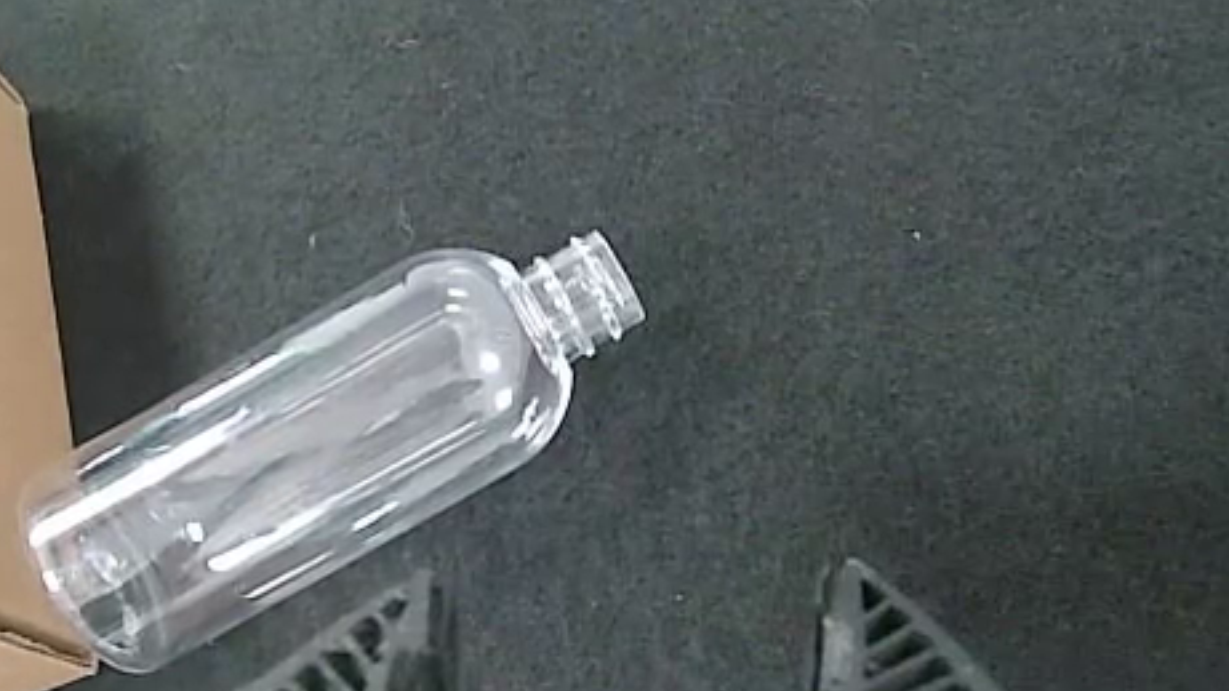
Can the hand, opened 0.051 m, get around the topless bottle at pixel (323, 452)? yes
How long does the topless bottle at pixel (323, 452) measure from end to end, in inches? roughly 4.3 in
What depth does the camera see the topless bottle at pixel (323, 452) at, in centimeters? roughly 20.3 cm
